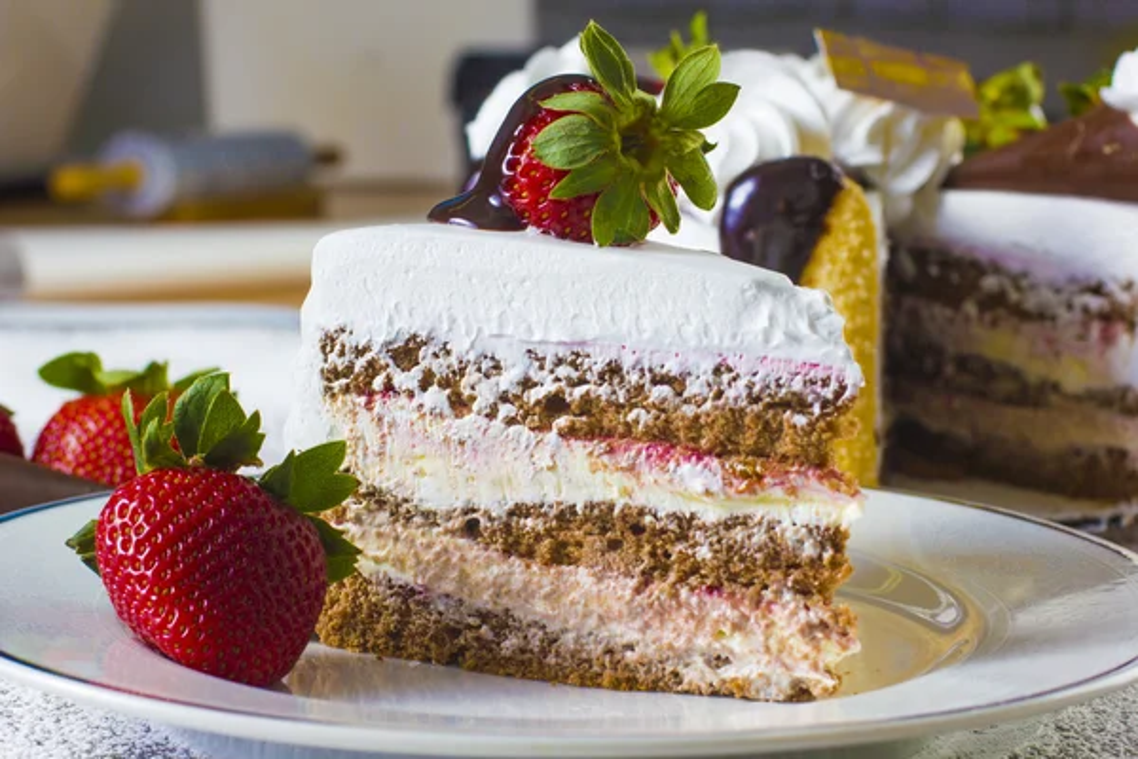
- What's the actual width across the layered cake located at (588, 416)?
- 3.6 inches
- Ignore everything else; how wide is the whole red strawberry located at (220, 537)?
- 1.6 inches
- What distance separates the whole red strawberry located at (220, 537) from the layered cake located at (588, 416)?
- 2.8 inches
